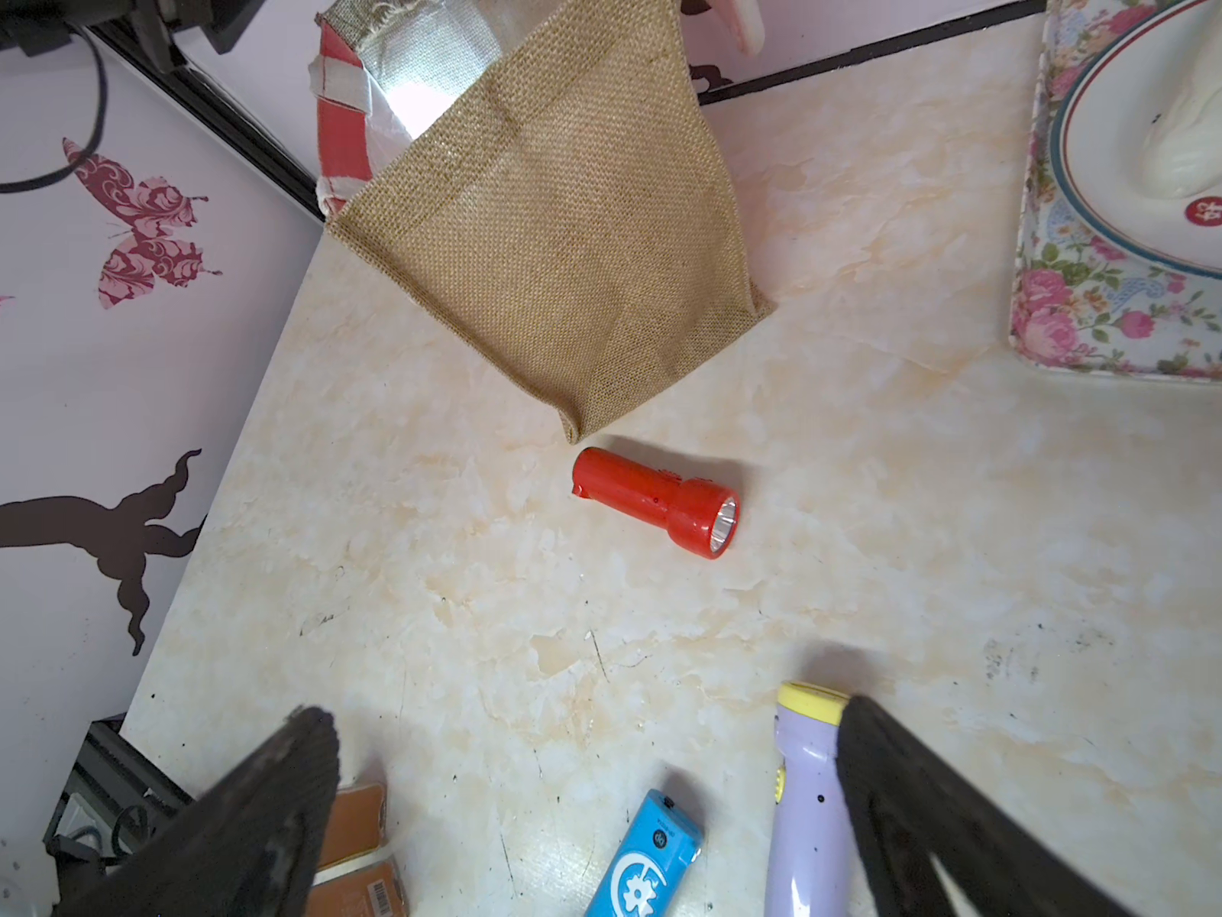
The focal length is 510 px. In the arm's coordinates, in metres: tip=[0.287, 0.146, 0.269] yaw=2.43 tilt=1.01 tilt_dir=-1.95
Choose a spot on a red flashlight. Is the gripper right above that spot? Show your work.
Red flashlight: at (689, 507)
Going straight down, the gripper lands at: (781, 727)
Error right in the picture: about -0.038 m
Error up in the picture: about 0.116 m
Picture right, in the arm's axes = (cos(yaw), sin(yaw)) = (cos(2.43), sin(2.43)) = (-0.757, 0.653)
Picture up, in the arm's axes = (-sin(yaw), cos(yaw)) = (-0.653, -0.757)
Move = error right * picture right + error up * picture up = -0.038 * (-0.757, 0.653) + 0.116 * (-0.653, -0.757) = (-0.047, -0.113) m
Target = tip + move = (0.287, 0.146) + (-0.047, -0.113) = (0.240, 0.033) m
Distance to move = sqrt((-0.047)^2 + (-0.113)^2) = 0.122 m
Lined up (within 0.02 m)? 0.122 >= 0.02, so no
